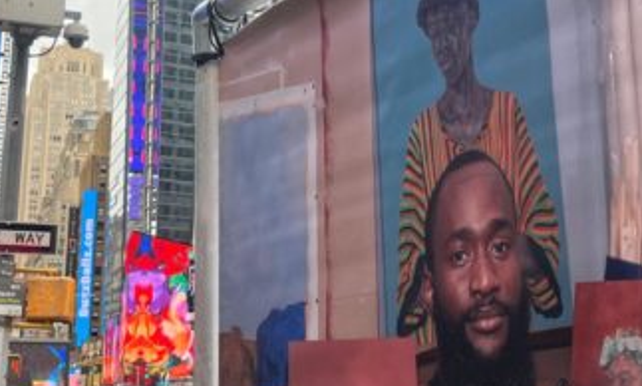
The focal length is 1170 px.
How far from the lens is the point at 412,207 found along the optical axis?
450cm

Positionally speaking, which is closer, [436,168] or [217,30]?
[436,168]

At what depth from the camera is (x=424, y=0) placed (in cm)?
448

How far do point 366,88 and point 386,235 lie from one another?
63cm

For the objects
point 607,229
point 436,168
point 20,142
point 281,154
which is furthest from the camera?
point 20,142

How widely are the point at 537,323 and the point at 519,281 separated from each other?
0.54 ft

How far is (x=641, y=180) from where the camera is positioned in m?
3.37

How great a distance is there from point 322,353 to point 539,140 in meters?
1.69

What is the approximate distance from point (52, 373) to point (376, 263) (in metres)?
74.8

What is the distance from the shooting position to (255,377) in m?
5.69

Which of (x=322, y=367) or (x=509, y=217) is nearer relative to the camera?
(x=509, y=217)

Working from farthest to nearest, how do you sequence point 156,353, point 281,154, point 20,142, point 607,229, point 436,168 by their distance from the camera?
point 156,353, point 20,142, point 281,154, point 436,168, point 607,229

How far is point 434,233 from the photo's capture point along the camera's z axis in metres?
4.34

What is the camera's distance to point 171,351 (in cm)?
3388

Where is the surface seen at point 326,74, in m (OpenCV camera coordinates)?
(0.03, -0.52, 5.15)

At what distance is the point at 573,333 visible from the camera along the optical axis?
3.62 m

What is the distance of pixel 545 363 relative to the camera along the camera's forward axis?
12.3 feet

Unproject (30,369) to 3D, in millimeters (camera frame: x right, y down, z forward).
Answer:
(-18091, 10929, 75296)

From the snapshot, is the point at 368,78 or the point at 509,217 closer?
the point at 509,217

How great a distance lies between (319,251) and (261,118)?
2.95 feet

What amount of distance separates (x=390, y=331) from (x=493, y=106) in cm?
107

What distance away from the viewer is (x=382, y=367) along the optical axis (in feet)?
15.2

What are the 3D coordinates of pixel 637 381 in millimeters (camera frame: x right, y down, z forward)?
(908, 538, 3368)
